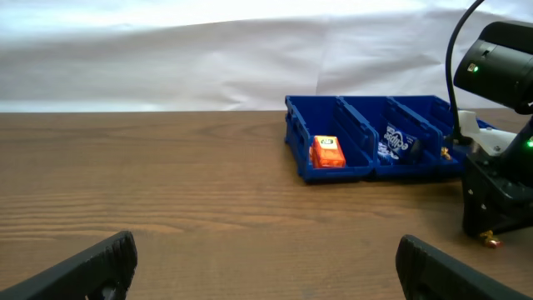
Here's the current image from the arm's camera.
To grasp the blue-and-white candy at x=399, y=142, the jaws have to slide right.
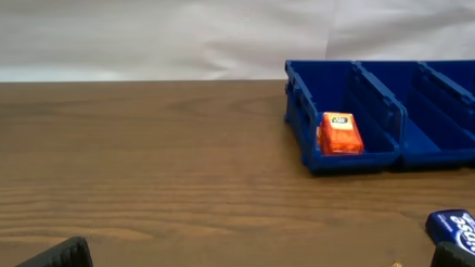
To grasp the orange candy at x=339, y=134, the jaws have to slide right.
